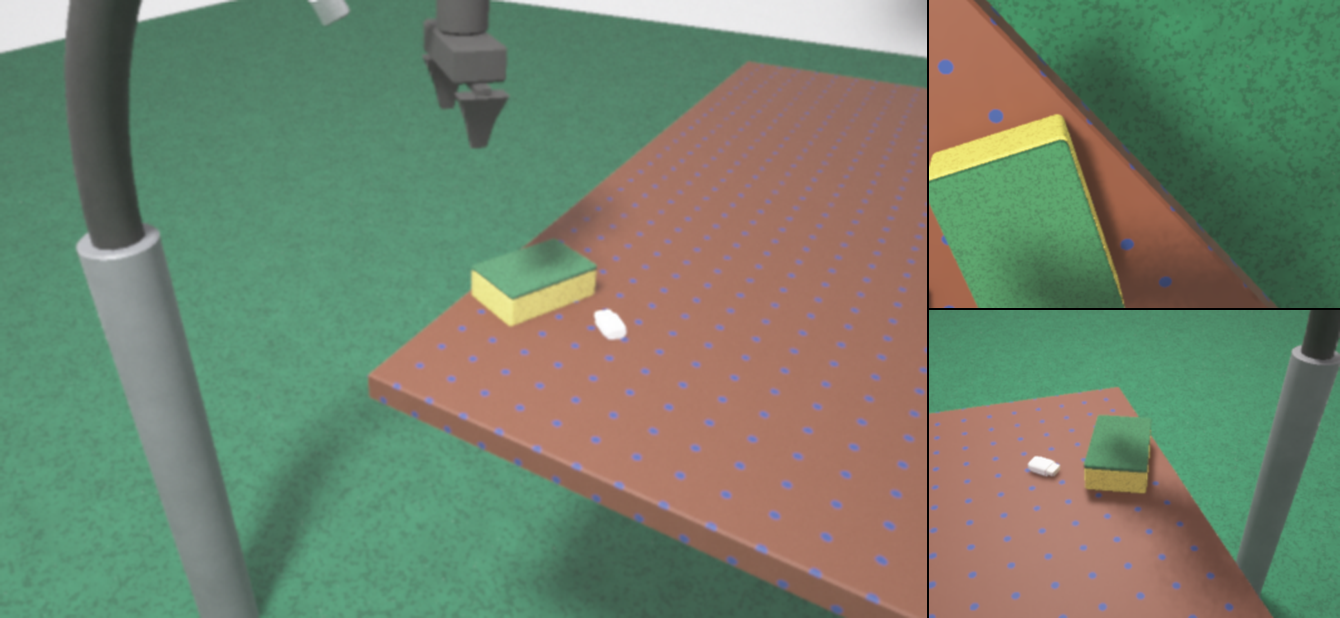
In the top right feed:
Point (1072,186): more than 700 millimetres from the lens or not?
No
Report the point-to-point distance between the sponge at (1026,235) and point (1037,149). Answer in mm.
About 47 millimetres
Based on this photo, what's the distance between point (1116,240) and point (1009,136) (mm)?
About 93 millimetres
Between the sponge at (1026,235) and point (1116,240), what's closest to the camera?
The sponge at (1026,235)
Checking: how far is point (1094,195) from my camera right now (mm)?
About 337 millimetres
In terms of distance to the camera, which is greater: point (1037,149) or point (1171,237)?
Point (1171,237)
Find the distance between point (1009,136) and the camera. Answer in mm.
About 302 millimetres
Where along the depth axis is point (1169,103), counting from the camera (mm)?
About 1126 millimetres
